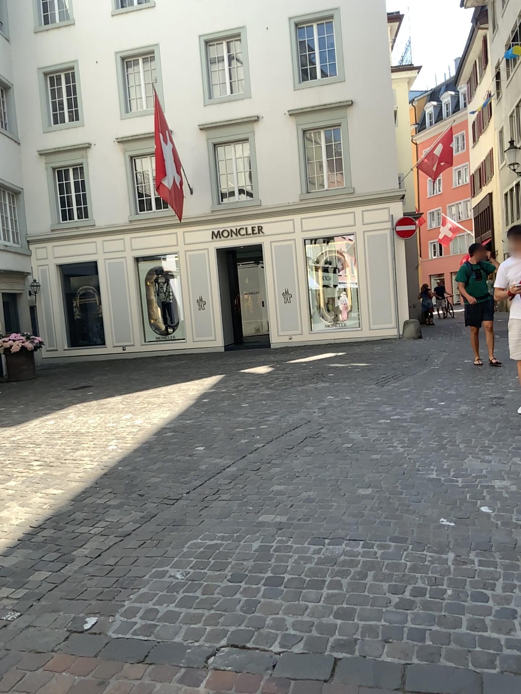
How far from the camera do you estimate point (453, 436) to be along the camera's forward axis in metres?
4.80

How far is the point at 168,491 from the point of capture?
4230 mm

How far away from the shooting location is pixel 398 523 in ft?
10.6

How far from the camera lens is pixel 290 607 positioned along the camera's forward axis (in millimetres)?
2475

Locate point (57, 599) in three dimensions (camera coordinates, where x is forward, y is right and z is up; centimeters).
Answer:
(278, -98, -122)

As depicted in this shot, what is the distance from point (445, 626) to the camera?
7.38 ft

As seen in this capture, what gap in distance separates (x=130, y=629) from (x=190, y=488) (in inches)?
71.5

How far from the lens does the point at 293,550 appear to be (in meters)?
3.01

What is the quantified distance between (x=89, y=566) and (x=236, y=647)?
117 centimetres

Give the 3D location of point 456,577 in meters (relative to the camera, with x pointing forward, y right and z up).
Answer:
(2.61, 0.87, -1.04)

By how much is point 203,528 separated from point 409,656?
1.61 metres

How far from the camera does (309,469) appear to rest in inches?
175

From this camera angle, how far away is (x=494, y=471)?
3895mm

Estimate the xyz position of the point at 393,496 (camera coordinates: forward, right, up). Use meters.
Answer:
(3.66, 0.83, -0.95)

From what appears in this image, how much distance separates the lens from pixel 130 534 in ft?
11.4
